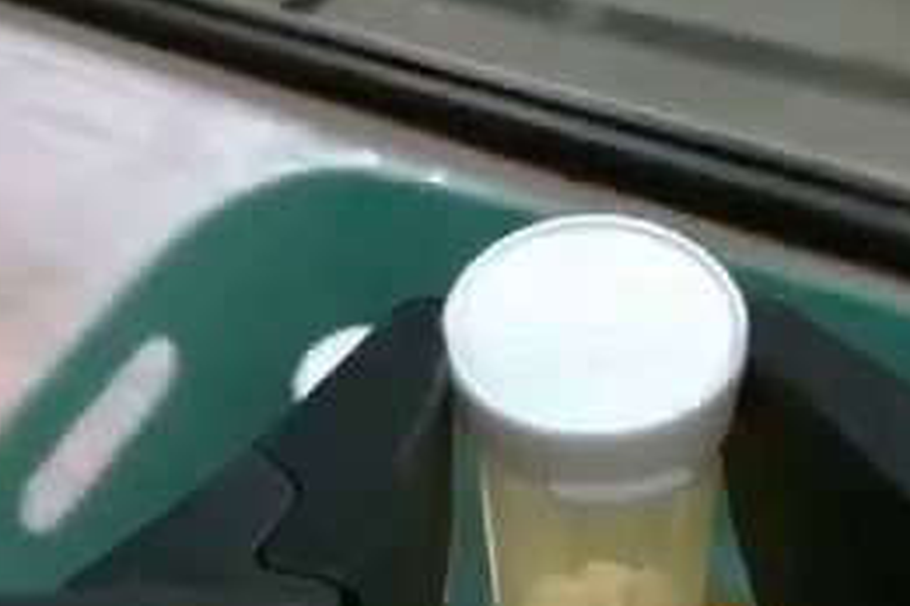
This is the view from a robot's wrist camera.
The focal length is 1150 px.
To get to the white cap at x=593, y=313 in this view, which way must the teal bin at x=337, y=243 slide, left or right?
right

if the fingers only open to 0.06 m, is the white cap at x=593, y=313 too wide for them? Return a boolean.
false

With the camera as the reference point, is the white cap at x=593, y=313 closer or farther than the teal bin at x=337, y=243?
closer

